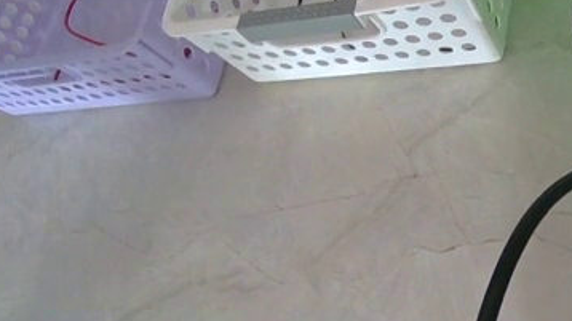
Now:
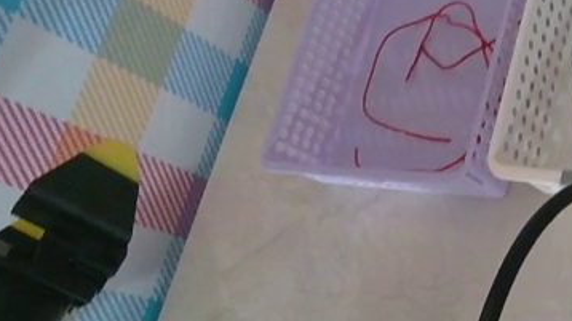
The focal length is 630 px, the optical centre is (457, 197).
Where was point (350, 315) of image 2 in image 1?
[31, 261]
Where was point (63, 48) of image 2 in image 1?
out of view
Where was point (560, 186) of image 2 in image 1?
[242, 34]
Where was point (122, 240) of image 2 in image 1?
moved
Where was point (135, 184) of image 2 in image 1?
out of view
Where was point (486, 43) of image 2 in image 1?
out of view
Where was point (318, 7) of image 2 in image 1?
out of view
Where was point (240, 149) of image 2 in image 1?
out of view
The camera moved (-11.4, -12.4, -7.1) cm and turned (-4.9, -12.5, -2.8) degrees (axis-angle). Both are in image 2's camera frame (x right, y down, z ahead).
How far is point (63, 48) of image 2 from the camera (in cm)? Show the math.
Same point in image 1: out of view, so can't triangulate
Depth by eye ≈ 70.7 cm
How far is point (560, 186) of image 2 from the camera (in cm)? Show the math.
Same point in image 1: (242, 34)
Lens distortion: small
Corrected for the turn = (242, 34) rotated by (4.9, 12.5, 2.8) degrees = (393, -23)
Shift in y = -23 − 186 = -209 px
Pixels from centre = -23 − 197 = -220 px
Depth = (focal length × move down − pixels from centre × move ahead) ÷ shift = (630 × (-12.4) − (-220) × (-7.1)) ÷ (-209) = (-7812 − 1562) ÷ (-209) = -9374 ÷ (-209) = 44.9 cm
